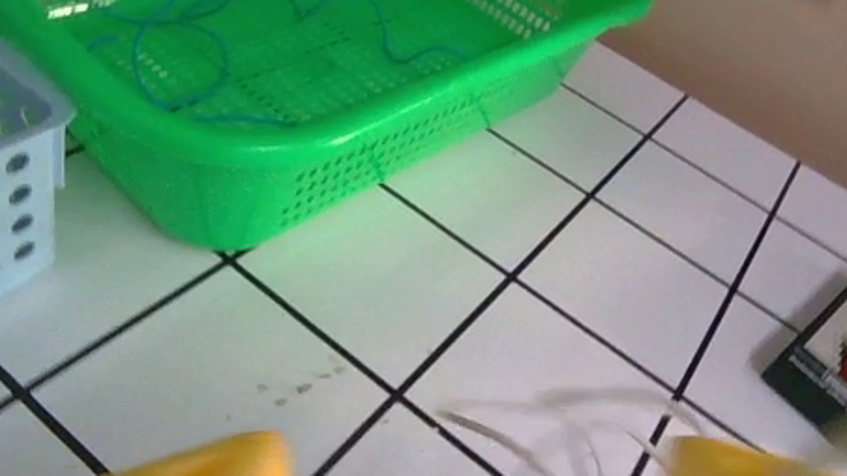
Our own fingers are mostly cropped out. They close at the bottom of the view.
Q: Distance the end effector must still advance to draw level with the green basket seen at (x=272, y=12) in m?
A: 0.429 m
Q: In this wrist-cam shot, is the green basket on the left or the right side of the fingers?
A: left
